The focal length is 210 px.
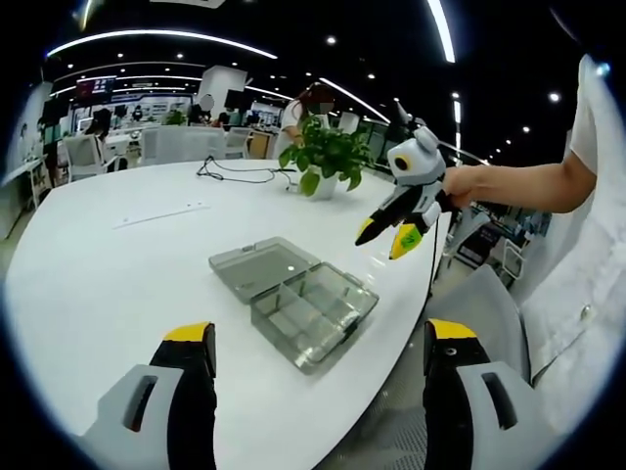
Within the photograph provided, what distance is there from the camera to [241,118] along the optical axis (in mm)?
3259

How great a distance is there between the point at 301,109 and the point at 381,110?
165.71 inches

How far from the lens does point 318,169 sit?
70.3 cm

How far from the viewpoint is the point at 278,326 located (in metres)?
0.261

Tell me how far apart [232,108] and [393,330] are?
159.73 inches

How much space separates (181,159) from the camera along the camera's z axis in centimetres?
91.3

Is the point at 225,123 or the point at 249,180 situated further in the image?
the point at 225,123

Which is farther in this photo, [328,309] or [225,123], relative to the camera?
[225,123]

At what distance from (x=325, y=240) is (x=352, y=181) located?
1.066 feet

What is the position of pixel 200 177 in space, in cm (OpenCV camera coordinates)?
(-47.1, -22.6, 71.0)

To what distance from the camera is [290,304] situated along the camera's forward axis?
0.994ft

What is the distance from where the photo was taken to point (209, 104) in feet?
9.591

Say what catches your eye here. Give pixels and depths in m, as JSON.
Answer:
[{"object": "box", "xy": [313, 311], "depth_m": 0.302}]

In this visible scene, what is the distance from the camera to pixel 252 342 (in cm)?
22.9

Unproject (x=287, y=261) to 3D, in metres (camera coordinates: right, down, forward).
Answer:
(-0.054, 0.049, 0.359)

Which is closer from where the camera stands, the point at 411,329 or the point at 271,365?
the point at 271,365

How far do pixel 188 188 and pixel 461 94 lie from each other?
4.731 meters

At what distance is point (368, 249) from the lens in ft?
1.743
